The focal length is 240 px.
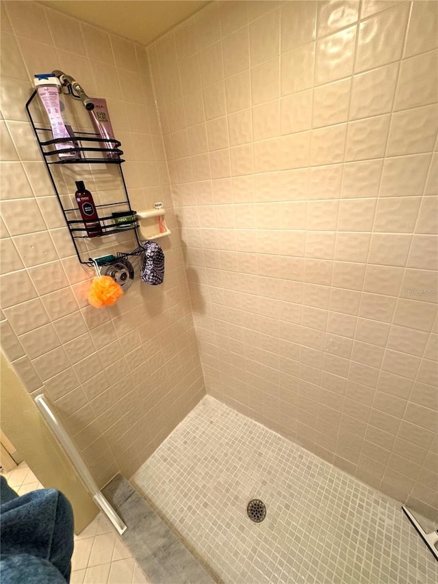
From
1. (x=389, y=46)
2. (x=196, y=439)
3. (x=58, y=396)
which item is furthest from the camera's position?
(x=196, y=439)

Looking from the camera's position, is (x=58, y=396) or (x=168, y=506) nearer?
(x=58, y=396)

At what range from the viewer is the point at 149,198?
1194 mm

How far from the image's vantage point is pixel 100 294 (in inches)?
37.8

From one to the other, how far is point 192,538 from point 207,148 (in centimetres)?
184

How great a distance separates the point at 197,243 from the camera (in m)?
1.33

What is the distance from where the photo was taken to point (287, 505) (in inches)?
47.4

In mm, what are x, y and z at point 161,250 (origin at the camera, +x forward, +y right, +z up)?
(1150, -282, 200)

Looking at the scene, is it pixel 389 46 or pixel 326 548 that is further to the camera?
pixel 326 548

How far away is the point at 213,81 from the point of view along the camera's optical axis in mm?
947

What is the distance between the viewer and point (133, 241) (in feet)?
3.76

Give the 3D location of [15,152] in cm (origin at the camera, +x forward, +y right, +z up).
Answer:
(76, -65, 45)

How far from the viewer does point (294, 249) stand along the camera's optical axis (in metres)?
1.01

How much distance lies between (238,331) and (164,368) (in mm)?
517

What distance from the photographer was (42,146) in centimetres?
80

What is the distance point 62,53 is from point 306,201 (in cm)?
101

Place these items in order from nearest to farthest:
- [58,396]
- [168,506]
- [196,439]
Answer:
[58,396] → [168,506] → [196,439]

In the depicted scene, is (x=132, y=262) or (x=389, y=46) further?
(x=132, y=262)

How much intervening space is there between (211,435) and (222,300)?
3.06 feet

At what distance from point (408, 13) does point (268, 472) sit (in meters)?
1.90

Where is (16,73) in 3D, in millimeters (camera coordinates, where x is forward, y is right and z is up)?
(734, -628, 678)

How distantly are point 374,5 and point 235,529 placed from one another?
2.01 meters

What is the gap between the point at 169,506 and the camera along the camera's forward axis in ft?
4.13
